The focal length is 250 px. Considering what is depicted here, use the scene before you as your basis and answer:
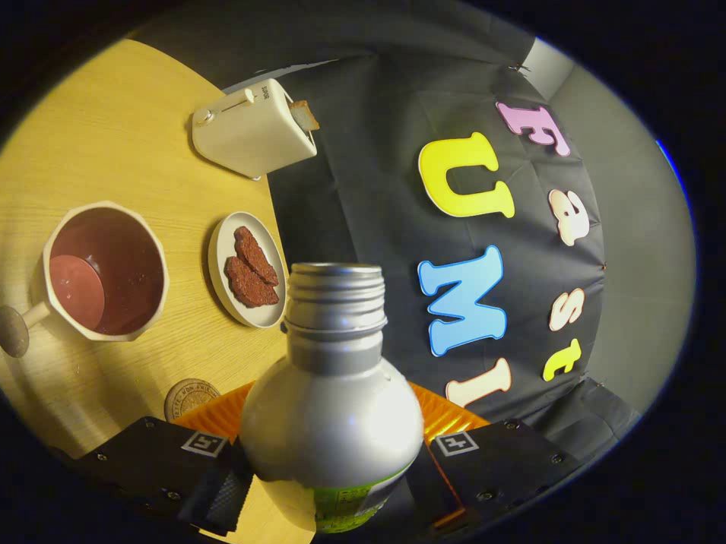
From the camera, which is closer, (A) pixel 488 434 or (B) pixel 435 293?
(A) pixel 488 434

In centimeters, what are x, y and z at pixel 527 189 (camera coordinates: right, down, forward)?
(58.0, -32.9, 68.0)

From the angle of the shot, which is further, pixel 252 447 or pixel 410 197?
pixel 410 197

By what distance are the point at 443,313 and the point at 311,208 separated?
1.694 feet

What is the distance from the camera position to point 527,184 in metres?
0.678

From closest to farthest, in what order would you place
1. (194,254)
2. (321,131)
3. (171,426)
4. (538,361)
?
(171,426) → (194,254) → (321,131) → (538,361)

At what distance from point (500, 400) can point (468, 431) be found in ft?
3.270

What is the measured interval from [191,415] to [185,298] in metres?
0.218

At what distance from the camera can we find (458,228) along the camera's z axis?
0.686 meters

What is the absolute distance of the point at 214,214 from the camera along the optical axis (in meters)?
0.340

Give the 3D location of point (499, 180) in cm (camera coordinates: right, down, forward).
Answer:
(44.9, -34.1, 67.3)

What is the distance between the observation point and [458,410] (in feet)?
0.302

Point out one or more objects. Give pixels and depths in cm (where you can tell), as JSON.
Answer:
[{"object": "cream toaster", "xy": [253, 128], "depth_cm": 29.2}, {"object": "round brown coaster", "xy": [190, 398], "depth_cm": 17.9}, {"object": "silver bottle", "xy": [332, 409], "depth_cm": 6.4}, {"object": "wooden table", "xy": [108, 128]}, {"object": "small cream plate", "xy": [222, 256]}, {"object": "cream cup", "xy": [103, 273]}]

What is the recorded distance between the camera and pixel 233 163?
1.213 ft

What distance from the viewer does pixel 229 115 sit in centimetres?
26.3

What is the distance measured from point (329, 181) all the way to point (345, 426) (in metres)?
0.697

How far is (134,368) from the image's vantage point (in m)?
0.135

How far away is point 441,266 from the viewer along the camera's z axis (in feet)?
2.284
